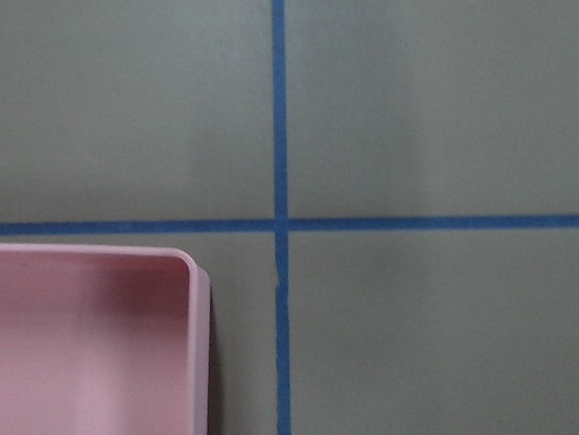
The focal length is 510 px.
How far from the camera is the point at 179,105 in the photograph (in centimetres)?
40.8

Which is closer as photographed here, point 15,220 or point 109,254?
point 109,254

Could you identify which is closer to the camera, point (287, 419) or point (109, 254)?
point (109, 254)

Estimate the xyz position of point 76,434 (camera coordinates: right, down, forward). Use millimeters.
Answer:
(-160, 163, 381)

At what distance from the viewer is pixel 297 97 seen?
0.410 meters

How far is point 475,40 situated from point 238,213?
234 mm

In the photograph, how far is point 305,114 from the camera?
40.8cm

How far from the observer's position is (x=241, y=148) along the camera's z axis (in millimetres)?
405

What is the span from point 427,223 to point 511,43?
160 mm

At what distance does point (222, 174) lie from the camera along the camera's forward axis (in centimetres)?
40.3

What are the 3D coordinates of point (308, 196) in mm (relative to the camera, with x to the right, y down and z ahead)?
(15, -17, 402)

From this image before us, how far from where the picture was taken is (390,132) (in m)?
0.407

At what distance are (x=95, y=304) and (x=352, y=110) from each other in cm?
25.2

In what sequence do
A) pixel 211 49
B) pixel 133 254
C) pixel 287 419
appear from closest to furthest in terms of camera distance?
pixel 133 254, pixel 287 419, pixel 211 49

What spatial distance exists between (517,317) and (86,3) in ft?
1.388

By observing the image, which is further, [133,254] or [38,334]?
[38,334]

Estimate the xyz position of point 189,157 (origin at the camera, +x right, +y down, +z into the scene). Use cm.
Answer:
(-8.0, -4.8, 40.5)

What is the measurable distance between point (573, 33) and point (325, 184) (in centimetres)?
23.2

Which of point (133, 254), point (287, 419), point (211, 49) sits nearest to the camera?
point (133, 254)

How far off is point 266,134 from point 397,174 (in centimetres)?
10.7

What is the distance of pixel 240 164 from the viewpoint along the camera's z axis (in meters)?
0.404

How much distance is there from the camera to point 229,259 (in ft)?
1.303

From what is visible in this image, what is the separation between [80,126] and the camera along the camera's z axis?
0.406 m
